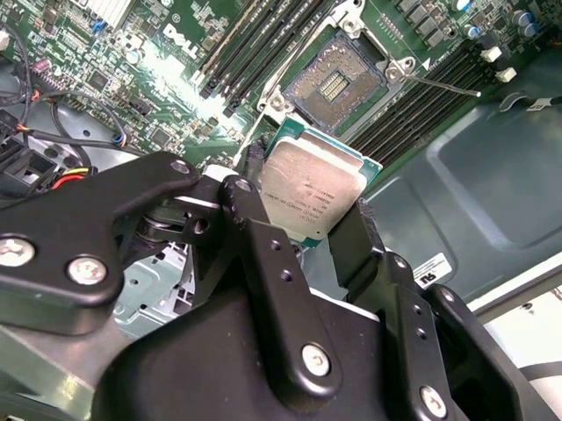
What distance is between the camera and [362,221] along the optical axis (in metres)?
0.141

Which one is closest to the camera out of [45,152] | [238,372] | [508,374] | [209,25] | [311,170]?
[238,372]

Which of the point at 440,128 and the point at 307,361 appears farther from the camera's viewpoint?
the point at 440,128

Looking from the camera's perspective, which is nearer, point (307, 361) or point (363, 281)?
point (307, 361)

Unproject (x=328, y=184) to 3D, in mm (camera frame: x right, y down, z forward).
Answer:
(20, -10, 145)

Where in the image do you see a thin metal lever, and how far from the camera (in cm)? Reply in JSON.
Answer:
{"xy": [443, 87], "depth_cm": 25.4}

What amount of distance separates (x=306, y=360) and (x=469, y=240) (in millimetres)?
176

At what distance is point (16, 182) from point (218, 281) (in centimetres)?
19.2

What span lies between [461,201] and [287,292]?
192mm

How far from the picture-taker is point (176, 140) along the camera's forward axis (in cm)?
28.1

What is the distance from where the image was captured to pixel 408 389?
0.069 m

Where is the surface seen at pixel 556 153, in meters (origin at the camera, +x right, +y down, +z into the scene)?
(0.158, -0.032, 0.196)

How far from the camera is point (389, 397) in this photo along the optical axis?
0.238 ft

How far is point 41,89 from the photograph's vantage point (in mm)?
253

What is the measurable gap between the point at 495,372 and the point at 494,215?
0.457 ft

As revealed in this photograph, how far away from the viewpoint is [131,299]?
10.51 inches

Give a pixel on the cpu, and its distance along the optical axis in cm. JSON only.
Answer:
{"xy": [313, 185], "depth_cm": 14.5}

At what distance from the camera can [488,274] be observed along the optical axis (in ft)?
0.584

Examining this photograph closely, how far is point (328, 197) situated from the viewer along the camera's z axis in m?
0.148
